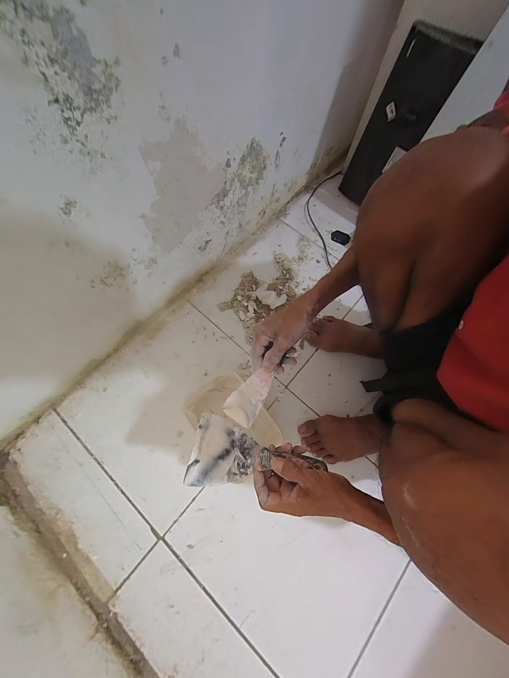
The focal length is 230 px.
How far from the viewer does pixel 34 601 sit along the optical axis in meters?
0.371

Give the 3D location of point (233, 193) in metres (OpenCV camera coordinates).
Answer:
(-0.048, -0.336, 0.521)

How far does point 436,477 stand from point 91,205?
1.580 feet

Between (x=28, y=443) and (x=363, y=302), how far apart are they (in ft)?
2.896

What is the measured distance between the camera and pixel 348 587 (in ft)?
1.450

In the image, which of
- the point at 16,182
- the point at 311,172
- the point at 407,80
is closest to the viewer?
the point at 16,182

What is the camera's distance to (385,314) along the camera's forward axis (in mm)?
341

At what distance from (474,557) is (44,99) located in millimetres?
496

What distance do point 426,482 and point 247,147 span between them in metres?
0.589

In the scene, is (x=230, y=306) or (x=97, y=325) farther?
(x=230, y=306)

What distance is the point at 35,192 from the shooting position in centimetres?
27.1

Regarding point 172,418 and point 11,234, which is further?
point 172,418

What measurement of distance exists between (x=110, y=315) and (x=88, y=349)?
0.097 meters

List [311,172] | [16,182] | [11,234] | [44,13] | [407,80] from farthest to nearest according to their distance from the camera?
1. [311,172]
2. [407,80]
3. [11,234]
4. [16,182]
5. [44,13]

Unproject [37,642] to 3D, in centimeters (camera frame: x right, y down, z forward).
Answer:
(-32.6, 45.7, 33.8)

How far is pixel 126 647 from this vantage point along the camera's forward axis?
1.332 ft

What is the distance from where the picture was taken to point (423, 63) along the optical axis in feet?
1.515

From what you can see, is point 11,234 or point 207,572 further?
point 207,572

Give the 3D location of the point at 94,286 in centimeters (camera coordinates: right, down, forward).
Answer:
(-29.1, -9.7, 41.1)

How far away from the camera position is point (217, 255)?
2.106 feet

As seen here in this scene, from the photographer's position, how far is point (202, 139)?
15.05 inches

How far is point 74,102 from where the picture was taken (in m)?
0.246

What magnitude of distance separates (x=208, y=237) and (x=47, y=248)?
32.0cm
